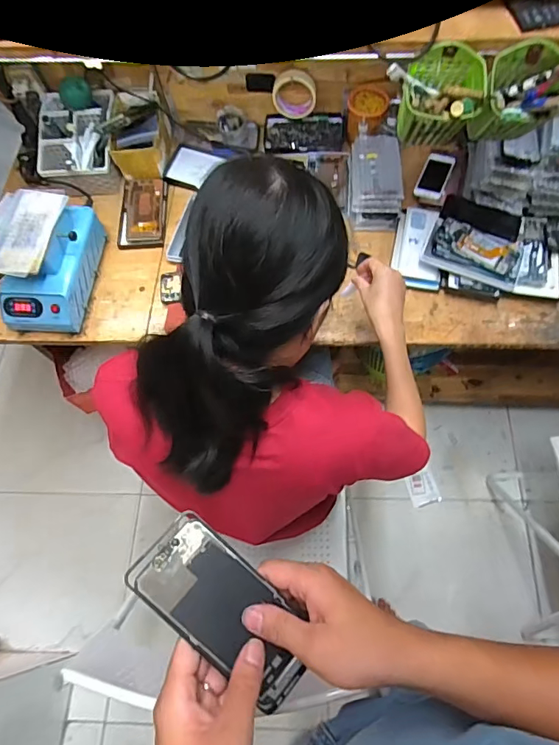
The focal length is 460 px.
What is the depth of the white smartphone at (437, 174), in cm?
94.9
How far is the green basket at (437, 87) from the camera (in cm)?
63.1
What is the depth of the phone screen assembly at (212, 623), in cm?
35.9
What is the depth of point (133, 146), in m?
0.94
